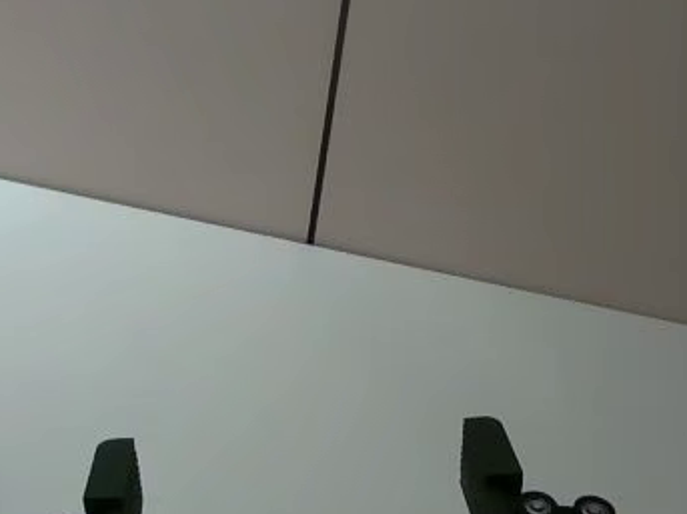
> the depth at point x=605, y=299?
~47.7 cm
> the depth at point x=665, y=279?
~46.1 cm
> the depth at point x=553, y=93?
~40.6 cm
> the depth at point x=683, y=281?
~46.0 cm
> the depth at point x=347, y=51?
~41.3 cm
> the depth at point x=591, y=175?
~43.0 cm
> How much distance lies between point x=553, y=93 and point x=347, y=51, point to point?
~10.7 cm
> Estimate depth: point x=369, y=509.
~35.3 cm
